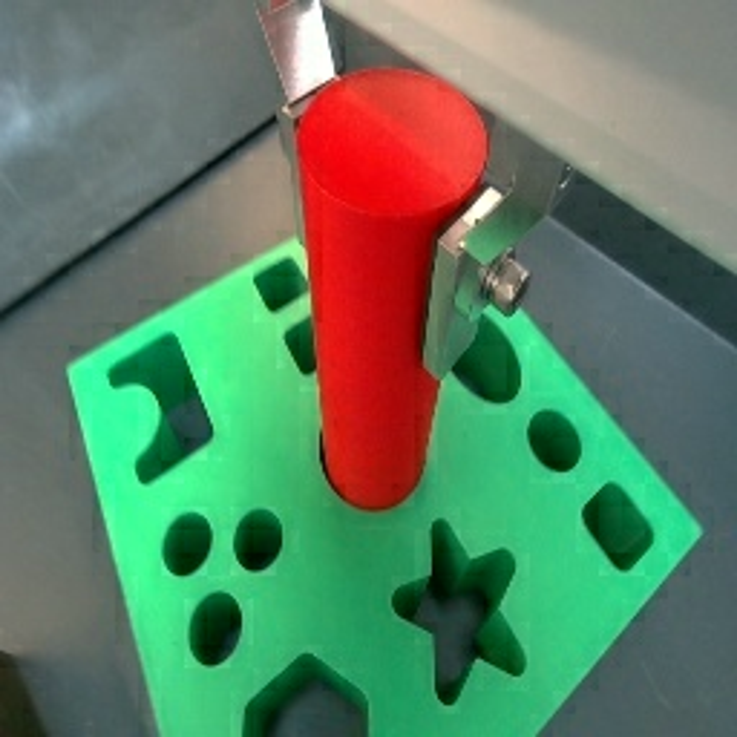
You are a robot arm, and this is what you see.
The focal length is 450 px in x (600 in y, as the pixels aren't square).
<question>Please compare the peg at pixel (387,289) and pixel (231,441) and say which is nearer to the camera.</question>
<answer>The peg at pixel (387,289)</answer>
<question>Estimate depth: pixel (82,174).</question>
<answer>32.9 cm</answer>
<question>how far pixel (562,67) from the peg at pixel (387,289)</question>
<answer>5.7 cm</answer>
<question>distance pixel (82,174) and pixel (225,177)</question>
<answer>10.6 cm</answer>
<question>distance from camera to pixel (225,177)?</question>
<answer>37.9 cm</answer>
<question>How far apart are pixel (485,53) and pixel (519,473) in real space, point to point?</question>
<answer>16.9 cm</answer>
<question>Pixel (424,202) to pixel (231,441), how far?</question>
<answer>15.1 cm</answer>
